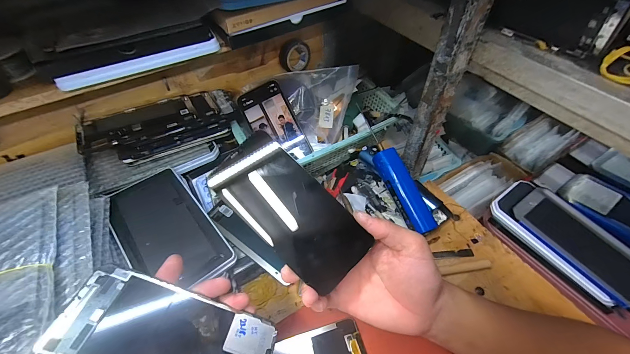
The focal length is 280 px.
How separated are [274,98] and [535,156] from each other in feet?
1.84

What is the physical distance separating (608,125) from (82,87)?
20.72 inches

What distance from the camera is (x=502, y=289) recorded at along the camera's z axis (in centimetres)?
35.7

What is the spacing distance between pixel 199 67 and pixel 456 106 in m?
0.61

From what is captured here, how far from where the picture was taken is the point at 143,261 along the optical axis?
32.2 cm

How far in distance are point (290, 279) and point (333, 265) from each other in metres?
0.04

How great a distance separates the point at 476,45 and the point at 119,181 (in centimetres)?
48.6

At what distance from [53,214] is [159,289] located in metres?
0.16

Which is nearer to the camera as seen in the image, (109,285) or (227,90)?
(109,285)

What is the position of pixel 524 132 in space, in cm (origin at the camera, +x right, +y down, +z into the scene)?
(46.4, -9.9, 61.3)

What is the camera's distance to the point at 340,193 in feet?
1.41

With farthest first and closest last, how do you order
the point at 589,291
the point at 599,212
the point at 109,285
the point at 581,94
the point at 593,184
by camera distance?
the point at 593,184, the point at 599,212, the point at 589,291, the point at 581,94, the point at 109,285

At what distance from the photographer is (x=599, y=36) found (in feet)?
0.79

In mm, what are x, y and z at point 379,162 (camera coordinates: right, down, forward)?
(97, -22, 417)

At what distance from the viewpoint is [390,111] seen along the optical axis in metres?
0.50

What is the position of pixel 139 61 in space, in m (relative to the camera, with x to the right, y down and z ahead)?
(-0.203, -0.133, 0.319)

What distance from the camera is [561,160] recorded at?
0.49 meters

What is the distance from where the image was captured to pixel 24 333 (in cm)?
21.0

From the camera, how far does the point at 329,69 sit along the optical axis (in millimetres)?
482

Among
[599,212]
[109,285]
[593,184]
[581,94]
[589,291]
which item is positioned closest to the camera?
[109,285]

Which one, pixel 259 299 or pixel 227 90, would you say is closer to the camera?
pixel 259 299

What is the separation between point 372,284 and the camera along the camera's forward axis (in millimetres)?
280

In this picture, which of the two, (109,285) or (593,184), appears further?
(593,184)
